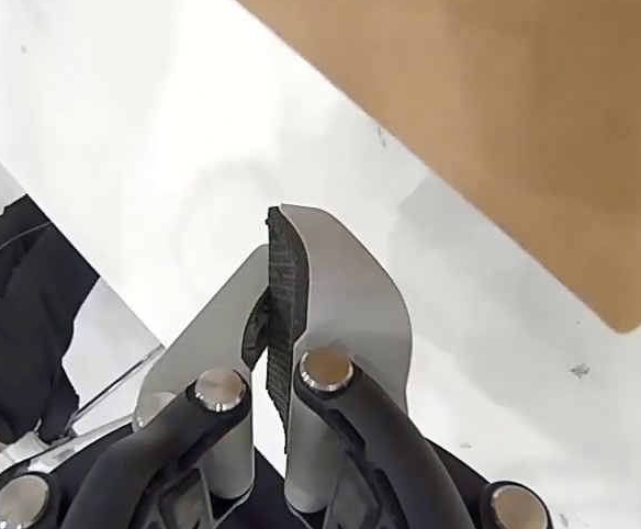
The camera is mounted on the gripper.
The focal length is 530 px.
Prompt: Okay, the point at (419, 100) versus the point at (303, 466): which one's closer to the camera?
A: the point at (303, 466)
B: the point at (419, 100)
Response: A: the point at (303, 466)

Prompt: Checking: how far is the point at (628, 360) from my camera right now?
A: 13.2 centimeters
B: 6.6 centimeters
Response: A: 13.2 centimeters

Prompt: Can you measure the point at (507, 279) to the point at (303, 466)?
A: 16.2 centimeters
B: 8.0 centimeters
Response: B: 8.0 centimeters

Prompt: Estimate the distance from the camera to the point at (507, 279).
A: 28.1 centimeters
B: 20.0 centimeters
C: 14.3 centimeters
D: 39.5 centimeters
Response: C: 14.3 centimeters

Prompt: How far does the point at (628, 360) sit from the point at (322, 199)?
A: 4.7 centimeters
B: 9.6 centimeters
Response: B: 9.6 centimeters

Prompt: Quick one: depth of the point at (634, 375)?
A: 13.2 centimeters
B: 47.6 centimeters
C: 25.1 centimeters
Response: A: 13.2 centimeters

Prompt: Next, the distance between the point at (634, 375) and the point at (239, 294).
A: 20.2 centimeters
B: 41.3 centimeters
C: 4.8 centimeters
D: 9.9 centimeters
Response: D: 9.9 centimeters

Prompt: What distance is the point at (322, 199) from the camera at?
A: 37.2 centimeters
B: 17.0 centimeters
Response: B: 17.0 centimeters

